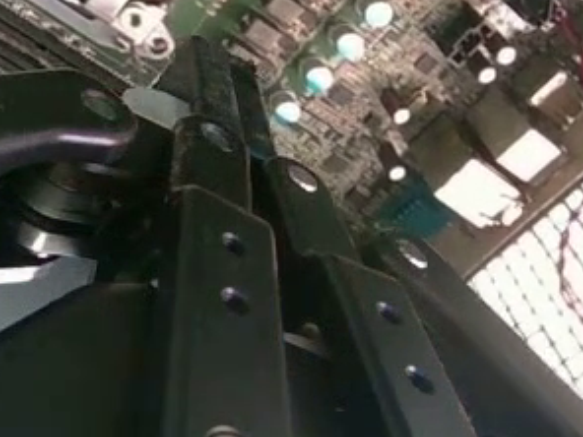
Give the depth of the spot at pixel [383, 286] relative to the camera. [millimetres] 102 mm.
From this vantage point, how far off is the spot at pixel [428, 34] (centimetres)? Depth: 25.2 cm.
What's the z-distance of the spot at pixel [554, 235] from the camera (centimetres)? 24.9 cm or so.
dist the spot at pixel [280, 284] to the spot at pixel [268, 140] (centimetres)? That's roughly 3.5 cm.
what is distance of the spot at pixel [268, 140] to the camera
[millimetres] Maybe 136 mm.
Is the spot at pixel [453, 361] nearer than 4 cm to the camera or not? No.
